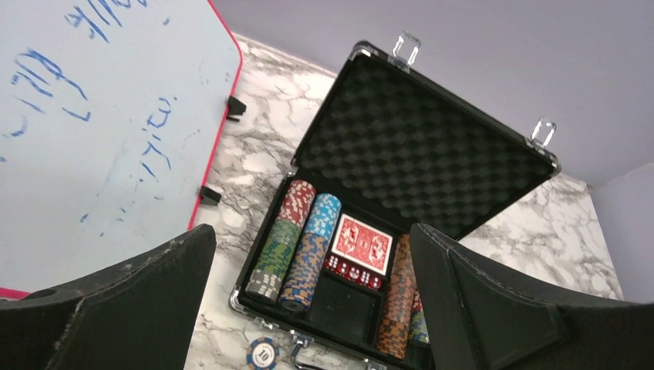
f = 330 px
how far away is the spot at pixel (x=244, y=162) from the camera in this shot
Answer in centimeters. about 51.3 centimeters
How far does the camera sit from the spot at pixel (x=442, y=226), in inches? about 21.2 inches
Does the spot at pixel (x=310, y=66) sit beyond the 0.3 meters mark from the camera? yes
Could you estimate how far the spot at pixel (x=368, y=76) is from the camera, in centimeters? about 38.5 centimeters
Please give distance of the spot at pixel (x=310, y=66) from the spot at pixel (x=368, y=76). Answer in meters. about 0.314 meters
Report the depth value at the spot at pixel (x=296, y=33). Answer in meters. about 0.621 meters
